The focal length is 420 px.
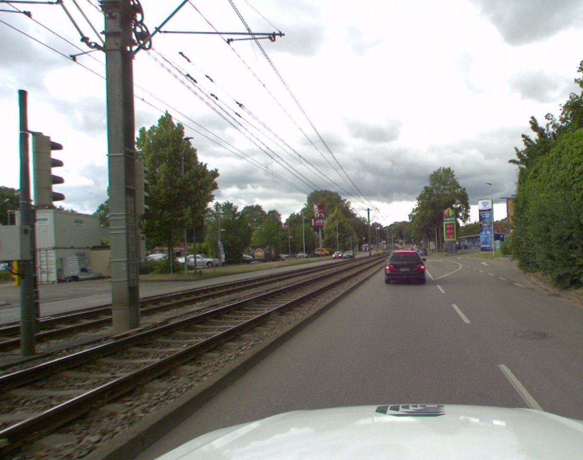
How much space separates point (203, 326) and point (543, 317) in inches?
278

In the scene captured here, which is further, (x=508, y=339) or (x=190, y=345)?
(x=190, y=345)

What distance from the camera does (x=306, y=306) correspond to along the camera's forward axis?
10997mm

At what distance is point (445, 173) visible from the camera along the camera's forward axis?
71793 mm

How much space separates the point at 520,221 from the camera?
19.0 metres

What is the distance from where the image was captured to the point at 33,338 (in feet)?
28.7

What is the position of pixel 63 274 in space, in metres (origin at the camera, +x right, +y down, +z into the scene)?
(-15.90, 3.33, 36.41)

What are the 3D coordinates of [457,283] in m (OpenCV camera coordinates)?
(7.11, 2.26, 16.86)

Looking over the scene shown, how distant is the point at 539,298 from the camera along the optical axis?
1065 cm

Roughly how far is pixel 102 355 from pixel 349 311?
205 inches

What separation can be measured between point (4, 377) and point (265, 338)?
124 inches

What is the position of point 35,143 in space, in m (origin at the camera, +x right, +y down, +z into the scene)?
(-3.71, -1.29, 7.75)

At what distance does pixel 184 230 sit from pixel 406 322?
27721 millimetres

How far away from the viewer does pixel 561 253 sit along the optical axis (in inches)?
434

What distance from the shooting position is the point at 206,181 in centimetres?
3490

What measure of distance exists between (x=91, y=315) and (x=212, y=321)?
4053mm

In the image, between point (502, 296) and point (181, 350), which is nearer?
point (181, 350)

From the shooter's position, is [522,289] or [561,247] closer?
[561,247]

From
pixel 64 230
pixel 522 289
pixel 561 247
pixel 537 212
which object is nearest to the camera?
pixel 561 247

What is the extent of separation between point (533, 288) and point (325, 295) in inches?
291

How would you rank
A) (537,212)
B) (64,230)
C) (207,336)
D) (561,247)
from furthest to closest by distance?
(64,230)
(537,212)
(561,247)
(207,336)

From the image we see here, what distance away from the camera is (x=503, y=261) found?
32061 millimetres

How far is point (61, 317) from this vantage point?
12378 mm
